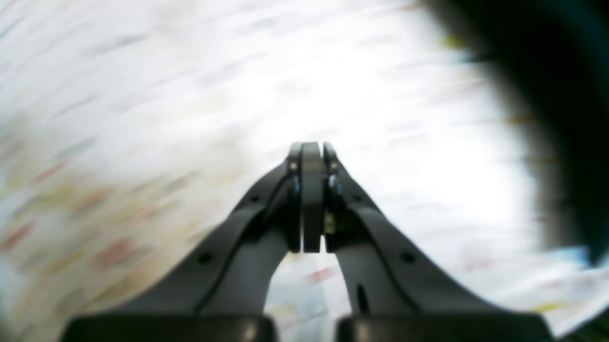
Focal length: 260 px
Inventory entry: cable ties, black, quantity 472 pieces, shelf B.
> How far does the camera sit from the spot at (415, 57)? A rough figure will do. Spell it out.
Six inches.
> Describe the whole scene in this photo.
A black gripper with two fingers close together reaches up from the bottom of the frame. Behind it is a blurry, pale surface with scattered yellowish, grey and reddish patches. A large dark shape fills the upper right corner and runs down the right side.
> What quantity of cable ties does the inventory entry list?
The entry lists 472 pieces.
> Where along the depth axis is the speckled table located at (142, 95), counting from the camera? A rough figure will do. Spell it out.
Six inches.
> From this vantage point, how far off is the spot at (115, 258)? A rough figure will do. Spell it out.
Six inches.
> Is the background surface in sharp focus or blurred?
The background surface is blurred.
